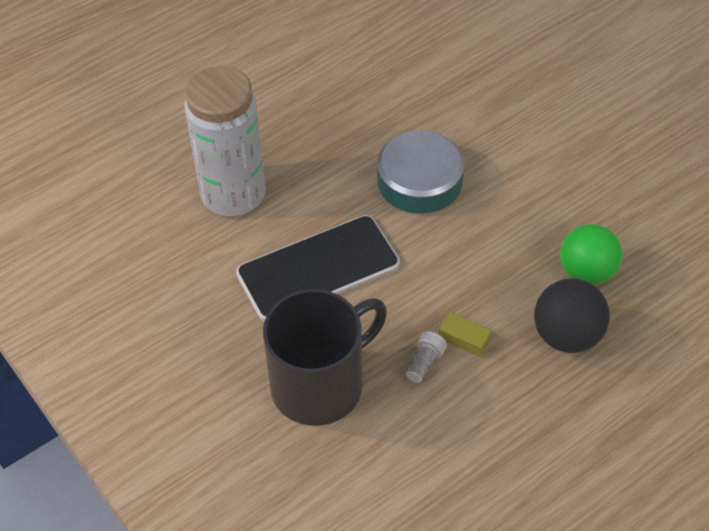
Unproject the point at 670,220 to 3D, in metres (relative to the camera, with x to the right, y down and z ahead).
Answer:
(0.307, -0.043, 1.247)

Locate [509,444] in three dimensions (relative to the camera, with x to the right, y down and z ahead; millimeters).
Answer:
(134, 155, 1108)

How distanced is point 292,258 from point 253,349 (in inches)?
4.00

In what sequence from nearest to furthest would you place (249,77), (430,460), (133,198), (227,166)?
1. (430,460)
2. (227,166)
3. (133,198)
4. (249,77)

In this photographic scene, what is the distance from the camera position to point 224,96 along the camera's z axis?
3.760ft

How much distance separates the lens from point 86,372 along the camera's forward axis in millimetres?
1156

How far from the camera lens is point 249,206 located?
1248 mm

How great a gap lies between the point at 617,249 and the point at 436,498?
287 millimetres

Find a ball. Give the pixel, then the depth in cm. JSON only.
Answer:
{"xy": [572, 316], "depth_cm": 111.2}

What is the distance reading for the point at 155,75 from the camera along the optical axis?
137.1 cm

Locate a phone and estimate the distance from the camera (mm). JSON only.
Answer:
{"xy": [320, 264], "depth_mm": 1212}

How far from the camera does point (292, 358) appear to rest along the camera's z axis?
1.157 m

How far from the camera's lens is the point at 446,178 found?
4.060 feet

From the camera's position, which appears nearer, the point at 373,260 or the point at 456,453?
the point at 456,453

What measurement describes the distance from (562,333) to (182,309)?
350 mm

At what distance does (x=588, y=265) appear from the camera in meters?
1.164

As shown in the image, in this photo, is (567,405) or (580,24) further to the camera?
(580,24)

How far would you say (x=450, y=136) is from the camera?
1.315m

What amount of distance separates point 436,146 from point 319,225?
13.9 cm
